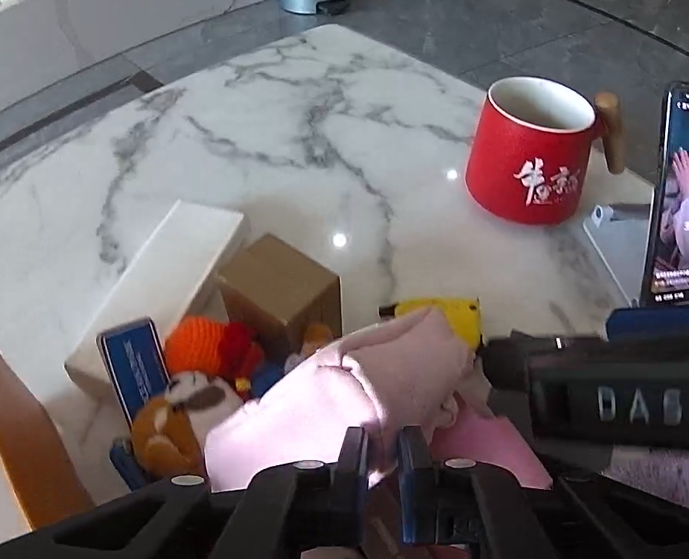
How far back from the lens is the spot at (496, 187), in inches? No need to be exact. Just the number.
16
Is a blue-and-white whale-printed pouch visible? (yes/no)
No
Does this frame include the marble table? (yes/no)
Yes
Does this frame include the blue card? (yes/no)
Yes
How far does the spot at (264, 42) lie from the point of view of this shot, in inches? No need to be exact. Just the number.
63
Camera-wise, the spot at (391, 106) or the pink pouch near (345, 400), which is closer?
pink pouch near (345, 400)
